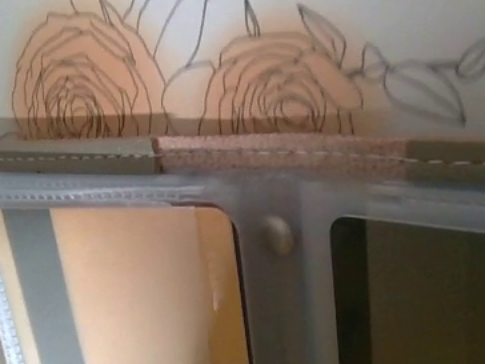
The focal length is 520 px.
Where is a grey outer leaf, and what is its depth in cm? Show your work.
Location: (417, 88)
Opposite edges: (386, 77), (462, 104)
Size in pixels = √((462 − 386)² + (104 − 77)²) = 81 px
Physical size ≈ 1.1 cm
Depth = focal length × physical size / size in pixels = 520 × 1.1 / 81 = 7.1 cm
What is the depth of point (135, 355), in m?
0.101
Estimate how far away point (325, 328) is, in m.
0.077
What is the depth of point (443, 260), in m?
0.066
